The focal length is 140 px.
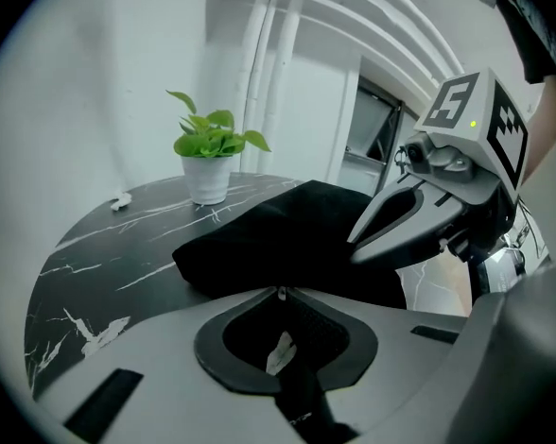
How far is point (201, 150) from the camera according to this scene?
7.97 inches

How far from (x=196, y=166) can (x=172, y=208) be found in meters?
0.100

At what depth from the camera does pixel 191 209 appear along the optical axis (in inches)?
10.17

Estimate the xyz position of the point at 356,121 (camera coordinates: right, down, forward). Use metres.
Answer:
(0.909, -1.177, 1.335)

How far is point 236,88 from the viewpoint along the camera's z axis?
21.87 inches

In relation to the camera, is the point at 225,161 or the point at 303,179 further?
the point at 303,179

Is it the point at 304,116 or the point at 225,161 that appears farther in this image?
the point at 304,116

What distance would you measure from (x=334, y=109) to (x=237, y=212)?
1.140 m

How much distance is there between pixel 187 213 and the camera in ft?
0.788

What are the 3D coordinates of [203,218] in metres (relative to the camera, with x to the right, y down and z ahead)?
(-0.130, -0.005, 0.236)

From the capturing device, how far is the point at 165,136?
0.470 meters

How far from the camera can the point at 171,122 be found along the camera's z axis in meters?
0.484

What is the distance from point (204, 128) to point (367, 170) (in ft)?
6.140

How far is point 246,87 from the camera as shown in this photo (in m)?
0.564

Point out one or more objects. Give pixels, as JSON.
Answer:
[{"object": "bag", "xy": [278, 238]}]

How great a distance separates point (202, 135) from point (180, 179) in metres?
0.273

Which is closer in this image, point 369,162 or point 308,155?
point 308,155

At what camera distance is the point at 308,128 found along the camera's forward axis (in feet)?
2.972
